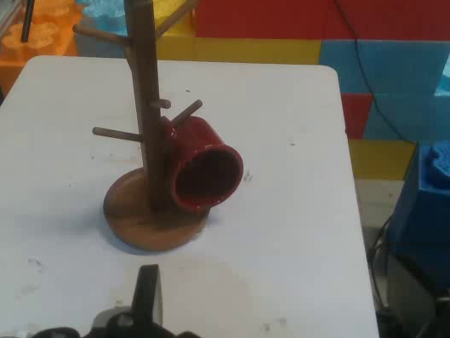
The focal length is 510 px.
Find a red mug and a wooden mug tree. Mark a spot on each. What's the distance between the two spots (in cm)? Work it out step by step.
Red mug: pixel (205, 168), depth ~ 69.6 cm
Wooden mug tree: pixel (142, 214), depth ~ 70.2 cm
Gap in the image plane ~ 10.7 cm
Depth gap = 70.2 - 69.6 = 0.6 cm
Total distance = sqrt(gap in the image plane**2 + depth gap**2) = sqrt(10.7**2 + 0.6**2) = 10.7 cm
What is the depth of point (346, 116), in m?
1.398
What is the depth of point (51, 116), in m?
0.882
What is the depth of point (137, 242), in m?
0.671
